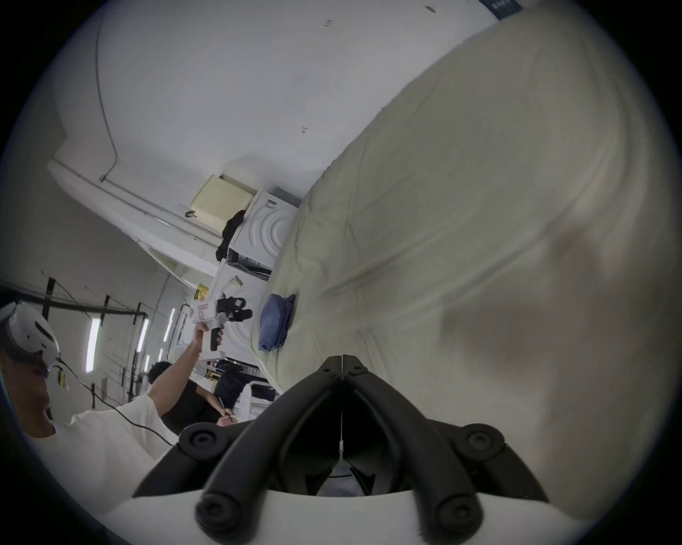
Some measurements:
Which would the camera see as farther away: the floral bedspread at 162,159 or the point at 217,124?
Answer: I don't see the floral bedspread anywhere in the frame.
